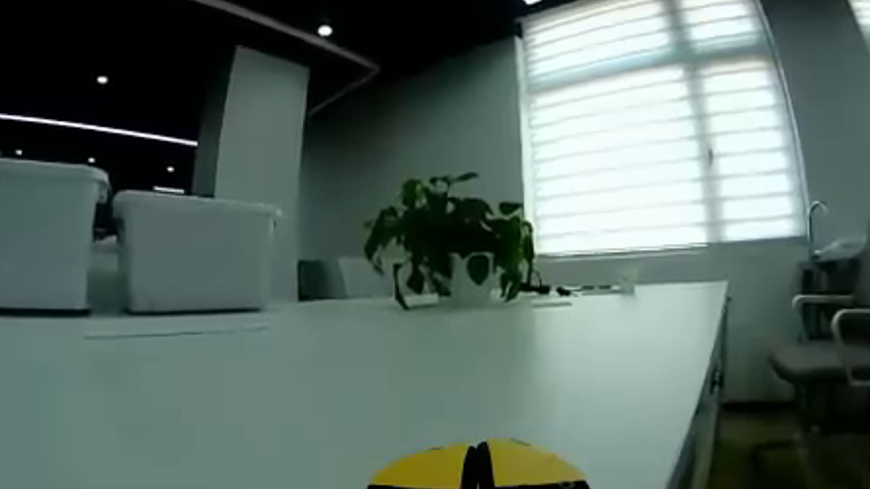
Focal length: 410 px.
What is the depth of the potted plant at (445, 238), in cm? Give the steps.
Real span ~ 40.5 cm
Opposite edges: (366, 243), (531, 234)
Apparent span = sqrt((531 - 366)**2 + (243 - 234)**2) = 165 px
Distance = focal length * real span / apparent span = 410 * 40.5 / 165 = 100.6 cm
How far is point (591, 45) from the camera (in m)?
2.67
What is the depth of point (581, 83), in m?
2.72
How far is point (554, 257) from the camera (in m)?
2.76
